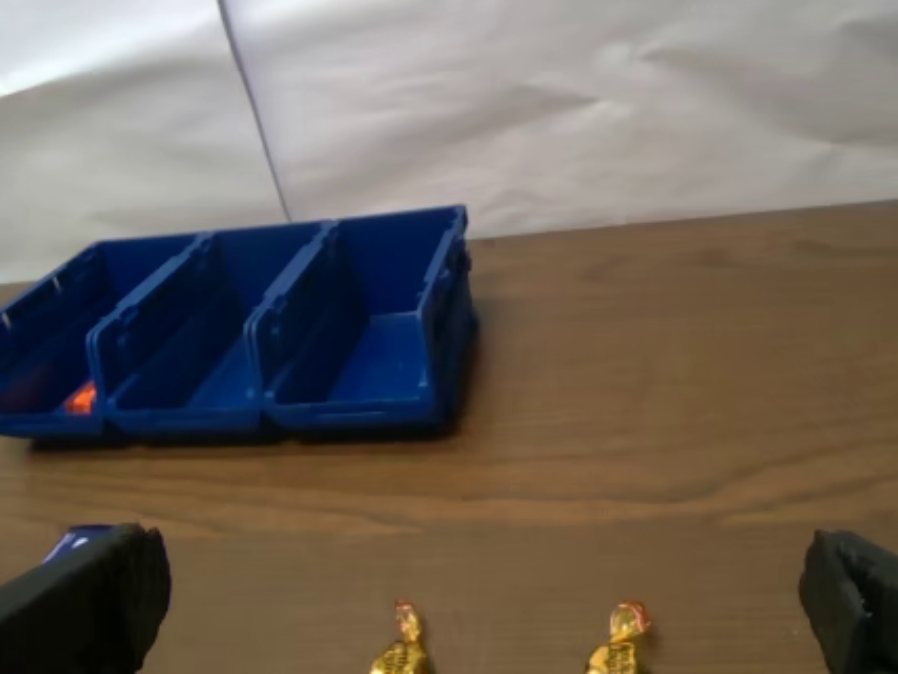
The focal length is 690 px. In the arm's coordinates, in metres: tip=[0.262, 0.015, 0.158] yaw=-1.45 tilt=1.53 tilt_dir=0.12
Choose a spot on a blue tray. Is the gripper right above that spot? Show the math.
Blue tray: pixel (223, 326)
Going straight down, the gripper lands: below the image
Gap right in the image: about -0.227 m
Gap up in the image: about 0.355 m
Image right, in the arm's axes = (cos(yaw), sin(yaw)) = (cos(-1.45), sin(-1.45)) = (0.121, -0.993)
Image up, in the arm's axes = (-sin(yaw), cos(yaw)) = (0.993, 0.121)
Move = gap right * image right + gap up * image up = -0.227 * (0.121, -0.993) + 0.355 * (0.993, 0.121) = (0.325, 0.268) m
New position = tip + move = (0.262, 0.015) + (0.325, 0.268) = (0.587, 0.283) m
Length of the move = sqrt(0.325^2 + 0.268^2) = 0.421 m
Lined up (within 0.02 m)? 0.421 >= 0.02, so no
